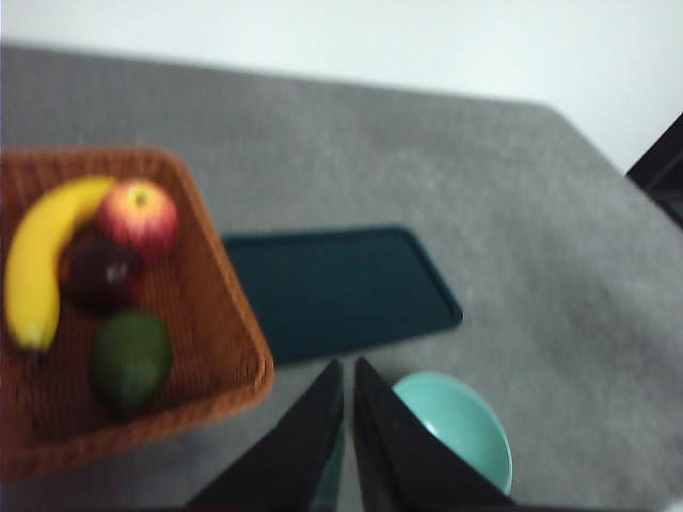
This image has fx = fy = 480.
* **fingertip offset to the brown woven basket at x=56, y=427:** 21.1cm left, 16.5cm down and 17.7cm forward
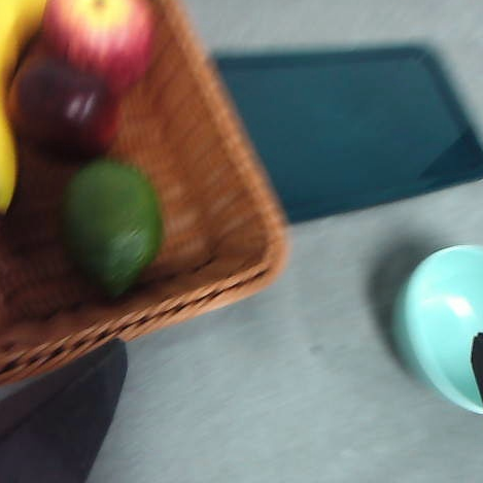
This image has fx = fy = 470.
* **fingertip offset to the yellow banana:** 19.2cm left, 9.8cm up and 22.5cm forward
